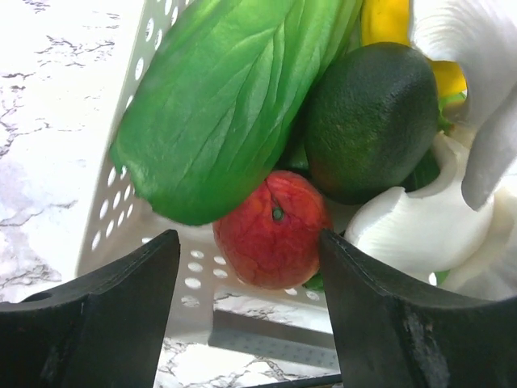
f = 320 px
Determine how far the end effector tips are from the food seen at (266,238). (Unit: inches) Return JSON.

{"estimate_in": 0.4}

